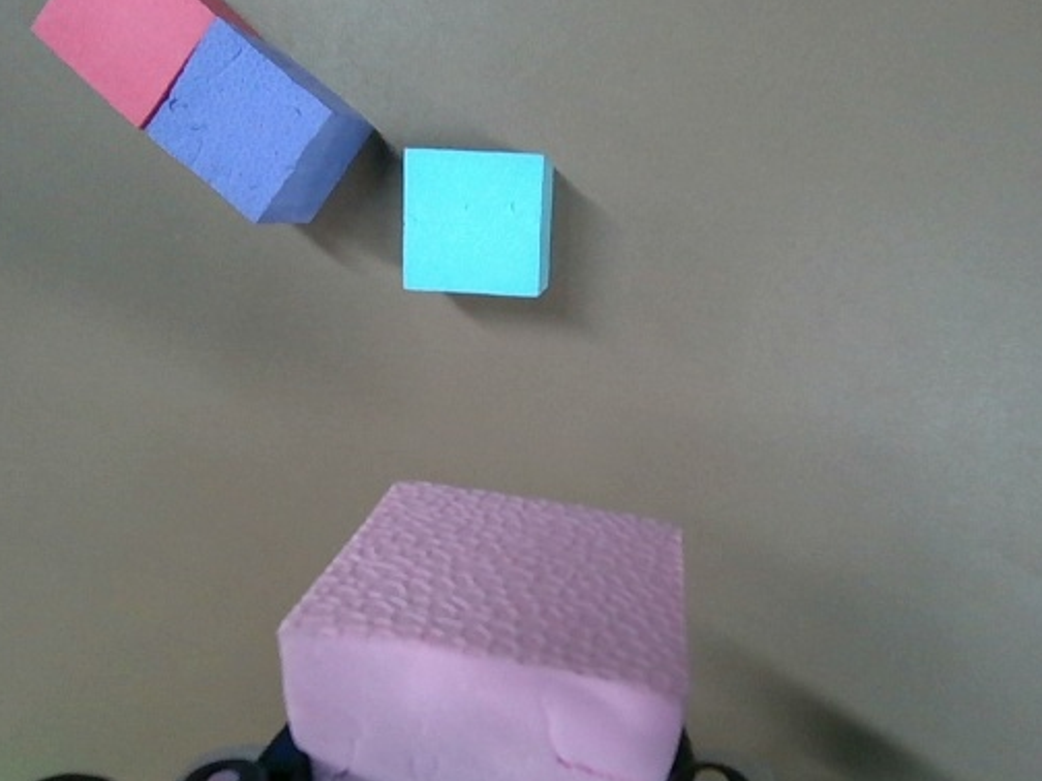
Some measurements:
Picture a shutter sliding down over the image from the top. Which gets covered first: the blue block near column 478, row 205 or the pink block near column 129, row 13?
the pink block
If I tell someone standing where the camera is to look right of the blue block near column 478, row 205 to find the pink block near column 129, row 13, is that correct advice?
no
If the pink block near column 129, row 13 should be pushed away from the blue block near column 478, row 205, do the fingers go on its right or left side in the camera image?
right
